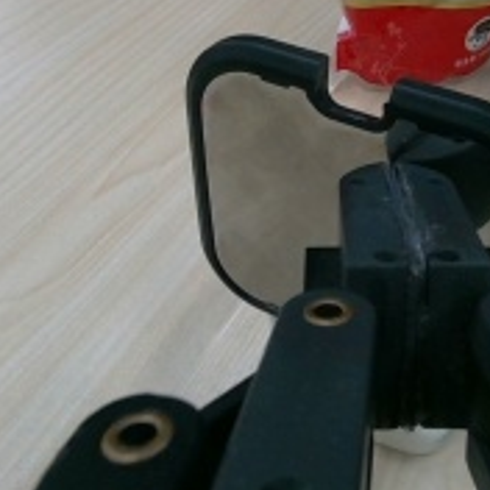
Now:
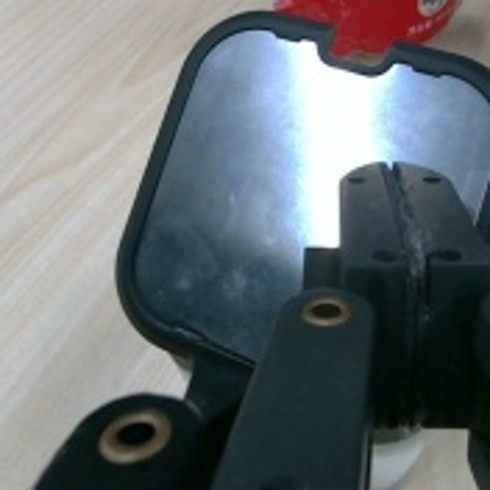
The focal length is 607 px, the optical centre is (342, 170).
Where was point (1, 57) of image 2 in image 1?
[94, 73]
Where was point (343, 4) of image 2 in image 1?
[400, 37]
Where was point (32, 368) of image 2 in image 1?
[127, 333]
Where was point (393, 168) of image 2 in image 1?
moved
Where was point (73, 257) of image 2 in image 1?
[161, 243]
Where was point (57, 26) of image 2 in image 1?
[142, 48]
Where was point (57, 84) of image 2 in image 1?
[143, 98]
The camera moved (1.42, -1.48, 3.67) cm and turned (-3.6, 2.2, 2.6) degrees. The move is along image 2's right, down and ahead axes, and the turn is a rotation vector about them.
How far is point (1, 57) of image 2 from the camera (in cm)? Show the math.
Same point in image 1: (94, 73)
Lens distortion: small
With the camera's turn undone = (94, 73) rotated by (3.6, -2.2, -2.6) degrees = (58, 44)
Disparity in x = 58 − 1 = 57 px
Pixels from centre = 58 − 342 = -284 px
Depth = (focal length × move right − pixels from centre × move ahead) / disparity = (607 × 1.42 − (-284) × 3.67) / 57 = (861.94 − (-1042.28)) / 57 = 1904.22 / 57 = 33.4 cm
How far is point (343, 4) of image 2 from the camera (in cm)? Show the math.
Same point in image 1: (400, 37)
Lens distortion: small
With the camera's turn undone = (400, 37) rotated by (3.6, -2.2, -2.6) degrees = (370, -5)
Disparity in x = 370 − 343 = 27 px
Pixels from centre = 370 − 342 = 28 px
Depth = (focal length × move right − pixels from centre × move ahead) / disparity = (607 × 1.42 − 28 × 3.67) / 27 = (861.94 − 102.76) / 27 = 759.18 / 27 = 28.1 cm
